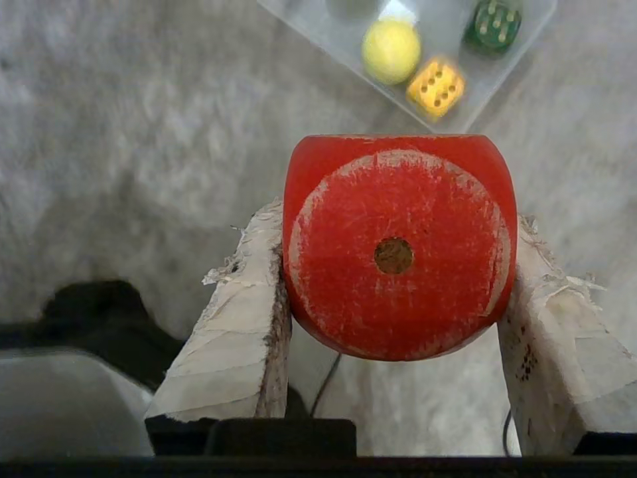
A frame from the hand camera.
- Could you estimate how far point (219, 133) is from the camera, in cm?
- 54.3 centimetres.
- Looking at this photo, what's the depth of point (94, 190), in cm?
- 57.1 centimetres.
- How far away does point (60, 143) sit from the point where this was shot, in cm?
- 56.7 centimetres.
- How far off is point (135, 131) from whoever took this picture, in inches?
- 21.8 inches.
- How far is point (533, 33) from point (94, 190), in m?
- 0.559 metres.
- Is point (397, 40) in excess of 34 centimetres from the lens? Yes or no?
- Yes.
